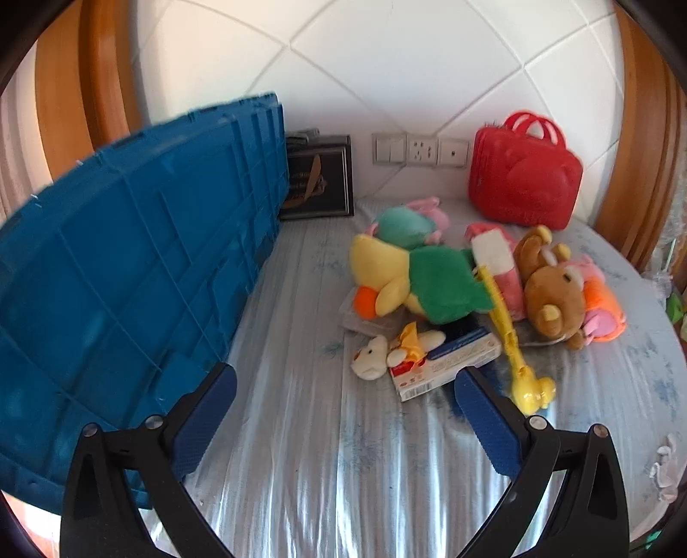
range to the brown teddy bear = 27 centimetres
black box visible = true
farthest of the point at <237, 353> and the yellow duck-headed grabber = the point at <237, 353>
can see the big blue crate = true
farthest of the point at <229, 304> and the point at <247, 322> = the point at <247, 322>
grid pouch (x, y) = no grid pouch in this image
